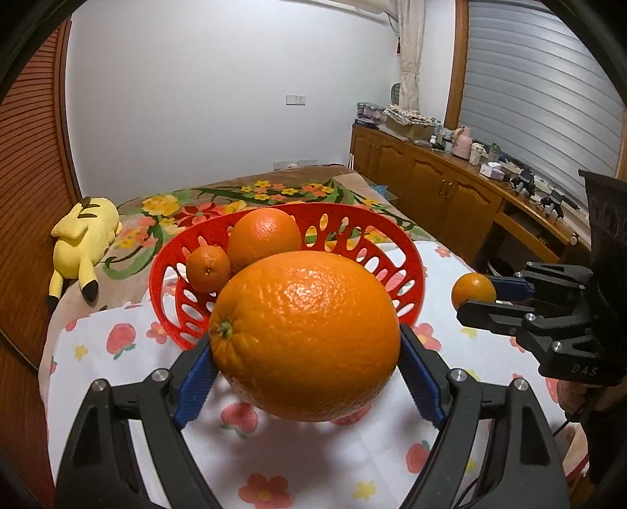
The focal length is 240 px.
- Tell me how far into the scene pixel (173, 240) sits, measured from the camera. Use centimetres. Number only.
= 20.6
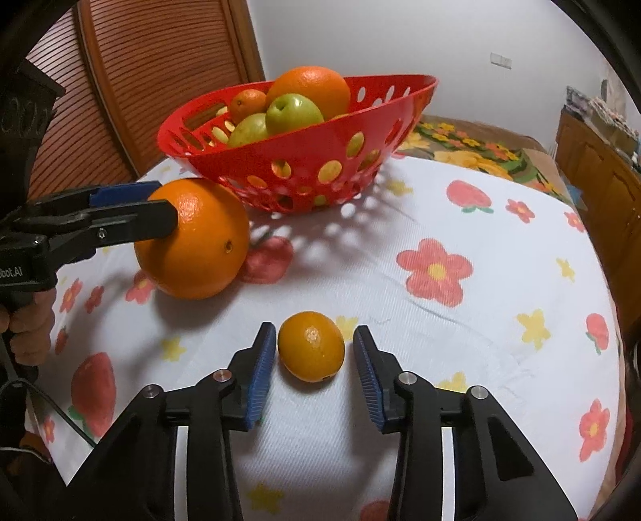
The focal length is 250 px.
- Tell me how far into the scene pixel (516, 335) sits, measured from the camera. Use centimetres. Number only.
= 11.0
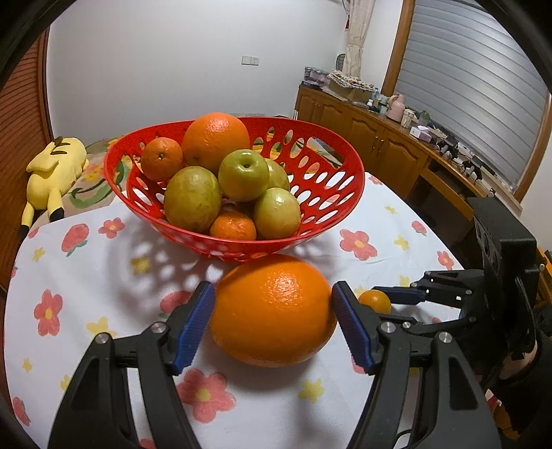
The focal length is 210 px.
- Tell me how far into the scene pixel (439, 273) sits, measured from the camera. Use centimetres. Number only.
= 17.3
